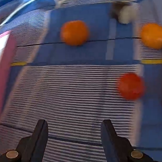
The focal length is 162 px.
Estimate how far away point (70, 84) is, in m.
0.209
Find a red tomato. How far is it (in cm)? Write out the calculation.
Location: (130, 86)
Edge pixels: (130, 72), (130, 100)
Apparent span = 100 - 72 = 28 px
Physical span ≈ 2.9 cm
Distance = focal length × physical span / apparent span = 162 × 2.9 / 28 = 16.8 cm
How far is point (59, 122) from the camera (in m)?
0.179
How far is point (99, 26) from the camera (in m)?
0.259
